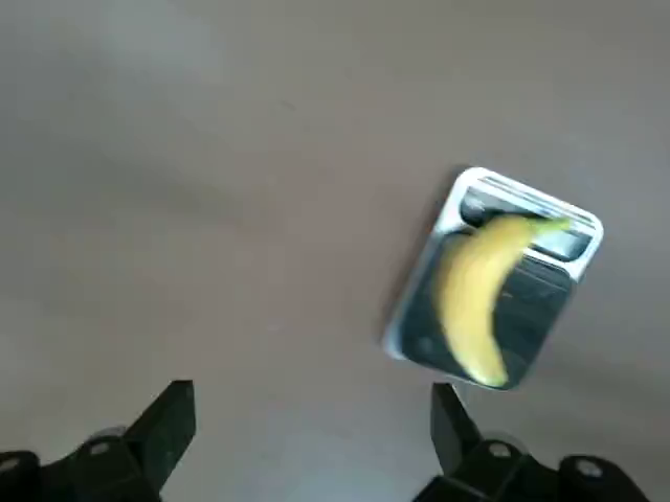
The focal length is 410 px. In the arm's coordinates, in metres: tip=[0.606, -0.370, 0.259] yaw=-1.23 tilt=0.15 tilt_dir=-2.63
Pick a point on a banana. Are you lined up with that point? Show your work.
Banana: at (473, 272)
Going straight down, the gripper lands at: (325, 238)
Gap right in the picture ≈ 0.132 m
Gap up in the picture ≈ -0.021 m
Picture right, in the arm's axes = (cos(yaw), sin(yaw)) = (cos(-1.23), sin(-1.23)) = (0.334, -0.942)
Picture up, in the arm's axes = (-sin(yaw), cos(yaw)) = (0.942, 0.334)
Move = gap right * picture right + gap up * picture up = 0.132 * (0.334, -0.942) + (-0.021) * (0.942, 0.334) = (0.024, -0.131) m
New position = tip + move = (0.606, -0.370) + (0.024, -0.131) = (0.630, -0.501) m
Length of the move = sqrt(0.024^2 + (-0.131)^2) = 0.133 m
Lined up (within 0.02 m)? 0.133 >= 0.02, so no
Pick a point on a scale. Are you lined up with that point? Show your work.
Scale: at (536, 292)
Going straight down, the gripper lands at: (325, 238)
Gap right in the picture ≈ 0.206 m
Gap up in the picture ≈ -0.052 m
Picture right, in the arm's axes = (cos(yaw), sin(yaw)) = (cos(-1.23), sin(-1.23)) = (0.334, -0.942)
Picture up, in the arm's axes = (-sin(yaw), cos(yaw)) = (0.942, 0.334)
Move = gap right * picture right + gap up * picture up = 0.206 * (0.334, -0.942) + (-0.052) * (0.942, 0.334) = (0.020, -0.211) m
New position = tip + move = (0.606, -0.370) + (0.020, -0.211) = (0.626, -0.581) m
Length of the move = sqrt(0.020^2 + (-0.211)^2) = 0.212 m
Lined up (within 0.02 m)? 0.212 >= 0.02, so no
